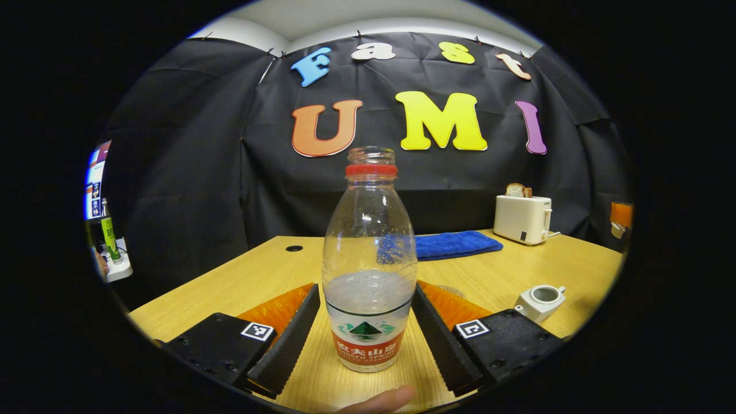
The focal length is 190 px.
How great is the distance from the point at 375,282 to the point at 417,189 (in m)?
0.54

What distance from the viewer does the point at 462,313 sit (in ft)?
0.29

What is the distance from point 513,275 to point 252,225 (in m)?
0.87

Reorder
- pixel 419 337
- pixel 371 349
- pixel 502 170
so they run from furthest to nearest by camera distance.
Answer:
pixel 502 170
pixel 419 337
pixel 371 349

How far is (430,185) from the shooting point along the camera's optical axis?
0.60 meters

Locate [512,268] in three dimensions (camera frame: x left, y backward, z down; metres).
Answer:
(-0.302, -0.278, 0.139)

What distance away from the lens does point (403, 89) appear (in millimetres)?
591

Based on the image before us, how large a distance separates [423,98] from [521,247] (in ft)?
2.27

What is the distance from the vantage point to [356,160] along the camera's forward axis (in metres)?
0.11

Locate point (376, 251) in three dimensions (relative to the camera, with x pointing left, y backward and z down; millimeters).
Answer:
(-5, -100, 26)

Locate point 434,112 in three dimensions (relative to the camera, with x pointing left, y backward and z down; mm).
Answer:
(-257, -575, -423)

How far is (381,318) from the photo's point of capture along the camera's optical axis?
0.10 m

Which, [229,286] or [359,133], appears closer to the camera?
[229,286]

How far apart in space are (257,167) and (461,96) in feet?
3.02

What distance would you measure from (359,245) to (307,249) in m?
0.44

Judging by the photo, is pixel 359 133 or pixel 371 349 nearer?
pixel 371 349

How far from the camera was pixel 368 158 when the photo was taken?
4.20 inches

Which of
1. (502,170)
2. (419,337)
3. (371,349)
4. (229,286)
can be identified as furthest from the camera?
(502,170)

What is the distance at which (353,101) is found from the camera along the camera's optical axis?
0.63 meters

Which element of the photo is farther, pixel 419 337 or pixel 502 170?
pixel 502 170

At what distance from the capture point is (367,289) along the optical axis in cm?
9.7

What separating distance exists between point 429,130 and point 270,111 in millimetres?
698

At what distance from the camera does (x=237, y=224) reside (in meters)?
0.62
